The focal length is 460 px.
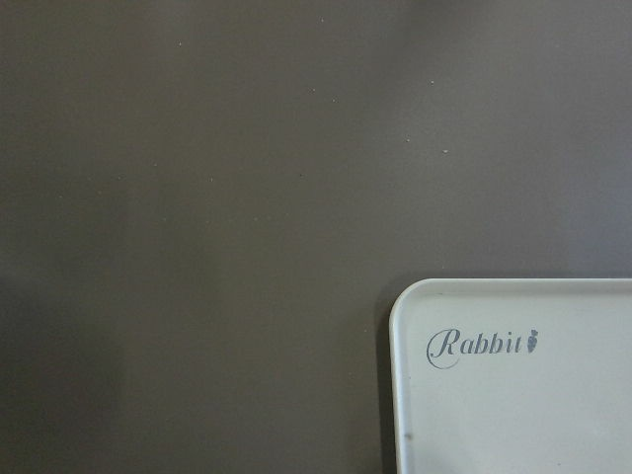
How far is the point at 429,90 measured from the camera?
38.0cm

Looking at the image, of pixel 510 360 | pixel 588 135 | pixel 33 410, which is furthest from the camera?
pixel 588 135

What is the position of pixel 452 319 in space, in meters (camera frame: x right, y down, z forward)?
(0.100, 0.058, 0.336)

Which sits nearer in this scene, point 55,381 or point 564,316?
point 55,381

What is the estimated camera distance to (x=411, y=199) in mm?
355

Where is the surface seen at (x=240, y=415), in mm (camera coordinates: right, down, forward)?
(-50, 115, 302)

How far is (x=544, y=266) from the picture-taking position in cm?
35.8

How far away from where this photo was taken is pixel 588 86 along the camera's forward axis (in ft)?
1.327

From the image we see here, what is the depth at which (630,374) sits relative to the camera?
0.347 meters

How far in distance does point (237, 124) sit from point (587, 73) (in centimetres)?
31.3

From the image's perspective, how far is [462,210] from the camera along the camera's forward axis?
35.9 centimetres

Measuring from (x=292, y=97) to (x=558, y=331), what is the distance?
271mm

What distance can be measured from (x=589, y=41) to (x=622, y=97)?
5.9cm

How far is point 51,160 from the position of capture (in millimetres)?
322

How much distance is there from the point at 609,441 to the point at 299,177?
299mm

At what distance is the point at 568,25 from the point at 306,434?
41.8 centimetres

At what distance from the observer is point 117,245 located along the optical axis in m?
0.315

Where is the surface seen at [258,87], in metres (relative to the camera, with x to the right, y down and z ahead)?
(-0.045, -0.119, 0.358)

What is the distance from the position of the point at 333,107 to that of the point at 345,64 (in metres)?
0.040

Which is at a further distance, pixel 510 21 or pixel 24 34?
pixel 510 21

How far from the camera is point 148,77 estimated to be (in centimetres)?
34.7

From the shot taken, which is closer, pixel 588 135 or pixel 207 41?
pixel 207 41

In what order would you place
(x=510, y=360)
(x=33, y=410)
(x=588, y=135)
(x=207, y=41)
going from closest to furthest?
1. (x=33, y=410)
2. (x=510, y=360)
3. (x=207, y=41)
4. (x=588, y=135)
